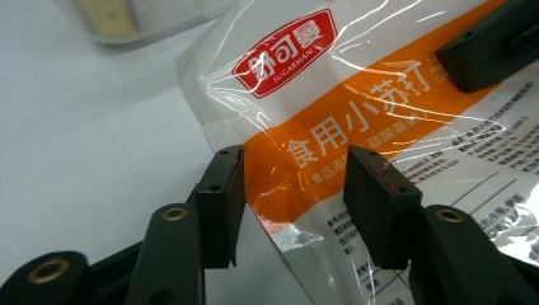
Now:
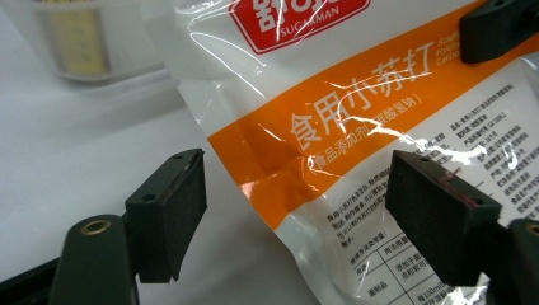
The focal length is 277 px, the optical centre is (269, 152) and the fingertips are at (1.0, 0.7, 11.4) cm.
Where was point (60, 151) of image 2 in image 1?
[92, 121]
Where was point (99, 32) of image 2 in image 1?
out of view
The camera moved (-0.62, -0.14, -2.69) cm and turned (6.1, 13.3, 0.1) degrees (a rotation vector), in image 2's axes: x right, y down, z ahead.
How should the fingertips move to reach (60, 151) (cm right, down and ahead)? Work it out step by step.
Match in image 1: (92, 121)
Lens distortion: small
Corrected for the turn = (92, 121) rotated by (-6.1, -13.3, -0.1) degrees = (-15, 148)
Parallax in x = -15 - 60 = -75 px
Pixels from centre = -15 - 269 = -284 px
Depth = (focal length * move right - pixels from centre * move ahead) / parallax = (277 * (-0.62) - (-284) * (-2.69)) / (-75) = (-171.74 - 763.96) / (-75) = -935.7 / (-75) = 12.5 cm
Right of the camera ≈ -9.6 cm
Down from the camera ≈ 0.0 cm
From the fingertips = (right, down, depth) - fingertips = (-9.6, 0.0, 12.5) - (1.0, 0.7, 11.4) = (-10.6, -0.7, 1.1) cm
If I closed now, would that point be between the fingertips? no
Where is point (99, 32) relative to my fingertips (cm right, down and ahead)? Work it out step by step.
Match in image 1: out of view, so can't triangulate
Depth ≈ 12.2 cm
Right of the camera ≈ -7.6 cm
Down from the camera ≈ -5.4 cm
From the fingertips = (right, down, depth) - fingertips = (-7.6, -5.4, 12.2) - (1.0, 0.7, 11.4) = (-8.6, -6.1, 0.8) cm
If I closed now, would that point be between the fingertips? no
